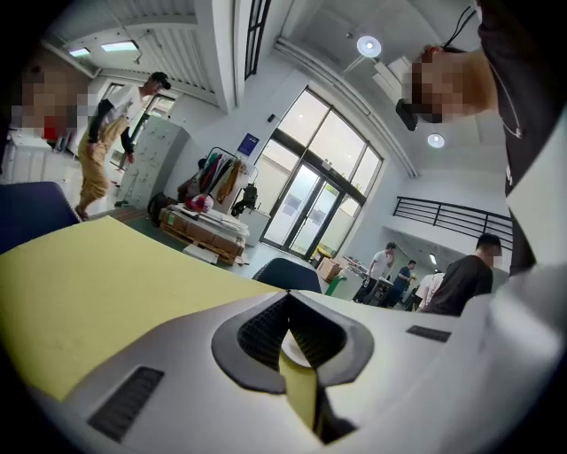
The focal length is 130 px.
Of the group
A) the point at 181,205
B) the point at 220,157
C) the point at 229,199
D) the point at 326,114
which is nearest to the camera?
the point at 181,205

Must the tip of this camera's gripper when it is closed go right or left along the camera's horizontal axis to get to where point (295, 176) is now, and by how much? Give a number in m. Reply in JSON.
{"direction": "right", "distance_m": 0.271}

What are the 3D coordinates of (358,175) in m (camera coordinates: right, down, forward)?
(2.400, -1.650, 3.914)

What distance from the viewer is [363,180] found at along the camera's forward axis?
13.154 feet

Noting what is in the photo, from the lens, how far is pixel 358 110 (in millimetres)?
2910

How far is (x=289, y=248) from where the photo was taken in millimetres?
3803

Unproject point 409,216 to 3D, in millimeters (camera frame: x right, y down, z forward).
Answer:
(4269, -300, 3604)

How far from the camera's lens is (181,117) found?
6.629ft

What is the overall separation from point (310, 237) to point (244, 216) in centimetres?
209.0

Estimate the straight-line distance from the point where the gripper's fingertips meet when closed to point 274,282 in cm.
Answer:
53.9

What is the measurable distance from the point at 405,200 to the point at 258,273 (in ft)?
18.709

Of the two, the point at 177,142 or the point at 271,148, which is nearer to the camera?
the point at 177,142

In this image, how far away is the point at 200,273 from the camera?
1.287ft

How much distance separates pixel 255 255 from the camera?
8.465 ft

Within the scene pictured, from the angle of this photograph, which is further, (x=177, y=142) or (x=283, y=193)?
(x=283, y=193)

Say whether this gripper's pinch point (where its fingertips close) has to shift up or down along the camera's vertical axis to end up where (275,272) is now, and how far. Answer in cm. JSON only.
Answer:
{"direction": "down", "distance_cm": 17.2}

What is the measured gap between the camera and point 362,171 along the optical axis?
393.8 cm

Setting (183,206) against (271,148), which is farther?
(271,148)

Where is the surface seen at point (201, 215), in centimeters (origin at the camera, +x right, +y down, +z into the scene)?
(-120.2, -15.2, 175.3)

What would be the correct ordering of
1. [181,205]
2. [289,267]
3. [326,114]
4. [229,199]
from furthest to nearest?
[326,114] > [229,199] > [181,205] > [289,267]

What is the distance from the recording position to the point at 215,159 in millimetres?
2168

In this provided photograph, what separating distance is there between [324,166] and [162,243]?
388.2 cm

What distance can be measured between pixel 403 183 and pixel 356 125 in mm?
2932

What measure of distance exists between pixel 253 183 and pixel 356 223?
3366 millimetres

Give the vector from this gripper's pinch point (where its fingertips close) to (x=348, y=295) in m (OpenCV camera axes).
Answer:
(0.219, 0.197, 0.310)

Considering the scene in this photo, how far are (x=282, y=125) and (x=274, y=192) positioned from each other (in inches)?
70.77

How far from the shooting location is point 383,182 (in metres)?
3.822
